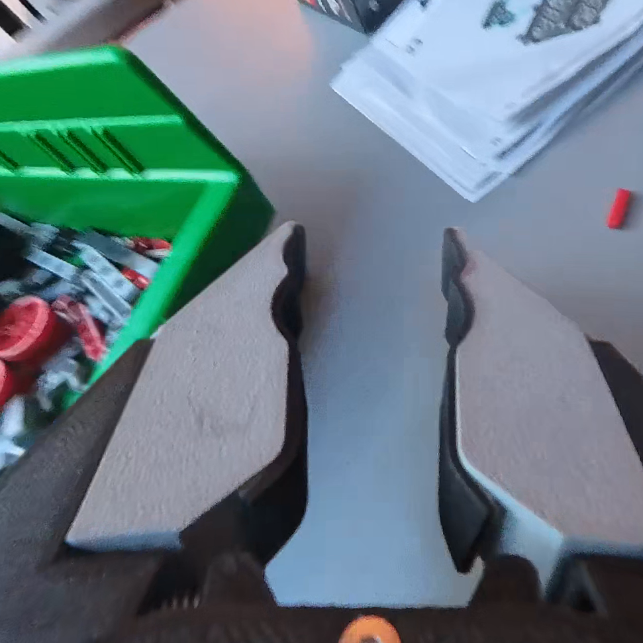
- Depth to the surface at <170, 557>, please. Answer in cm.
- 6.7 cm
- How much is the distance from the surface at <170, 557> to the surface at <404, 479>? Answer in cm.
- 11.6 cm
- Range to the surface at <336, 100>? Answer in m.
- 0.281 m
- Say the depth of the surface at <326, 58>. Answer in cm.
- 30.3 cm
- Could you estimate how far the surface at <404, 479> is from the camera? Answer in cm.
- 17.2 cm
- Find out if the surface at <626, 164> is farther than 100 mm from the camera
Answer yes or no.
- Yes
